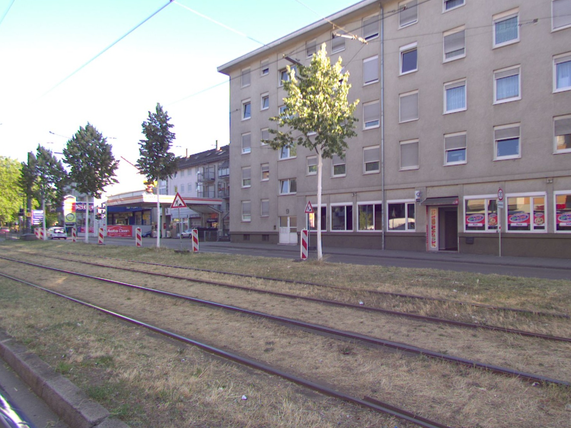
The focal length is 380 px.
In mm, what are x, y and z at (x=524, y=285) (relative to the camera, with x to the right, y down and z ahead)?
(5087, 1466, 7802)

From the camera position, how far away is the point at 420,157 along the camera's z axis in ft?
68.4

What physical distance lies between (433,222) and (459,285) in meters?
13.2

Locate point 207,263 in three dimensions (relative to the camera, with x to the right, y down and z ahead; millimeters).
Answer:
(-3000, 1855, 14968)

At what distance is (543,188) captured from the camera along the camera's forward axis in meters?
16.7

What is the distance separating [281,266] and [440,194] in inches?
448

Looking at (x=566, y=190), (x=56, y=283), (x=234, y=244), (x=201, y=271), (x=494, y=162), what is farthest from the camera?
(x=234, y=244)

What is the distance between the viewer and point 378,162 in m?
22.8

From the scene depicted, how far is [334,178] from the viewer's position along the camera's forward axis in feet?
81.8

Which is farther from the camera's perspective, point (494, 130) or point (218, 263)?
point (494, 130)

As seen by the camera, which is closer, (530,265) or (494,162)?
(530,265)

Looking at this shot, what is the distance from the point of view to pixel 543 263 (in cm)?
1456

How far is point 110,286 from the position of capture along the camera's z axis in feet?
30.2

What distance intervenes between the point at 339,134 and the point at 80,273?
9.12 meters

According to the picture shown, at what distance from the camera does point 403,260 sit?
17508mm

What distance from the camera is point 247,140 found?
31.4 metres

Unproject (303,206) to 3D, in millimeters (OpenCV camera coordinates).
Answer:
(1277, -511, 26893)

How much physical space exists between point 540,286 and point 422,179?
540 inches

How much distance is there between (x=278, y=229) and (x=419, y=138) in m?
12.4

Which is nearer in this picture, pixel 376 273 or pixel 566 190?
pixel 376 273

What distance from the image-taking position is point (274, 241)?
2897 cm

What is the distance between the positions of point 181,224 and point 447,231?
53.8 m

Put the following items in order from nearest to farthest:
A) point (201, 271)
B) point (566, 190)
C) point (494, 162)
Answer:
1. point (201, 271)
2. point (566, 190)
3. point (494, 162)
